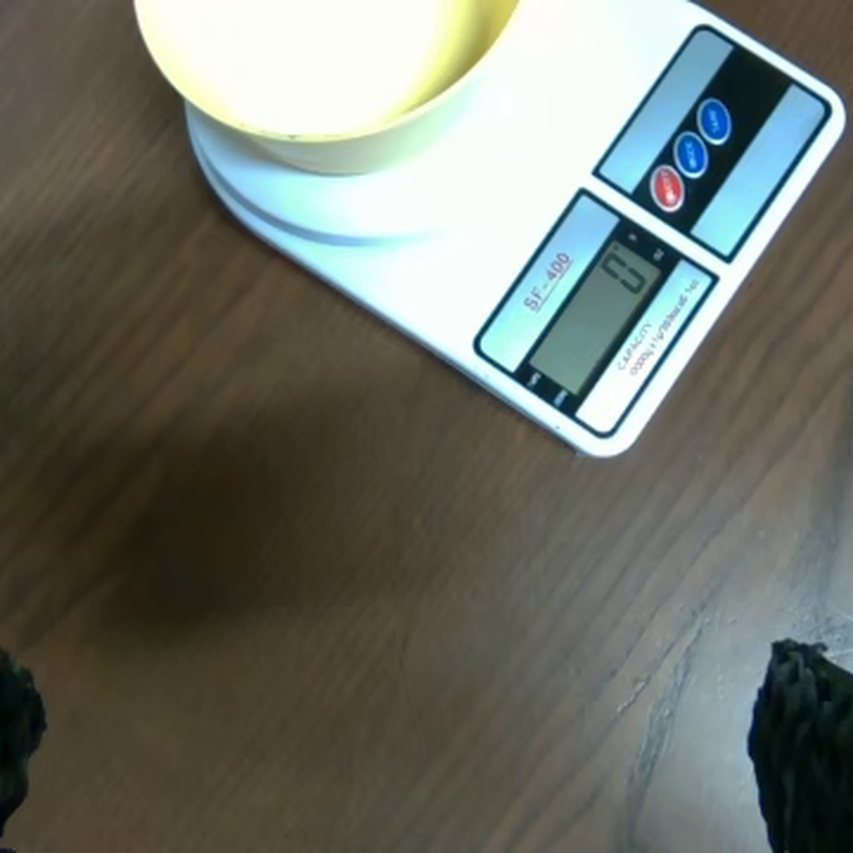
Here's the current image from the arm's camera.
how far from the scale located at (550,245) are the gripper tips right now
19.6 centimetres
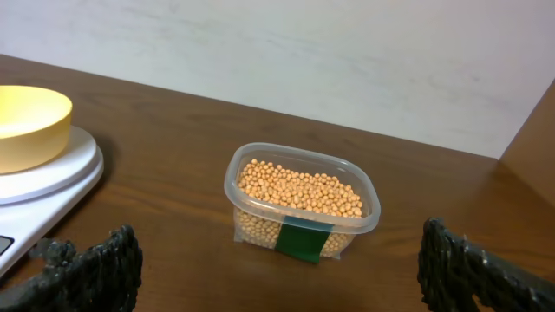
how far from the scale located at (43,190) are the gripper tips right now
27.7 centimetres
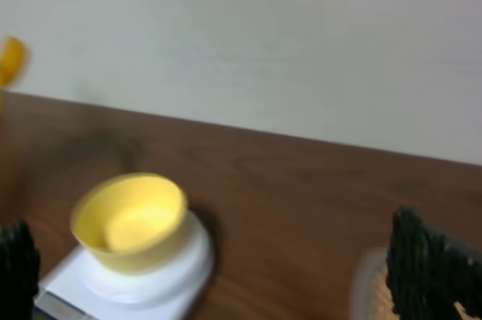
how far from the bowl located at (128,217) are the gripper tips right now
34.8 centimetres
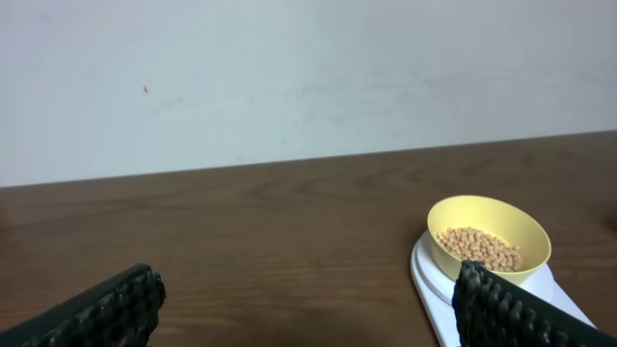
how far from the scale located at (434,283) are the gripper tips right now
28.8 centimetres
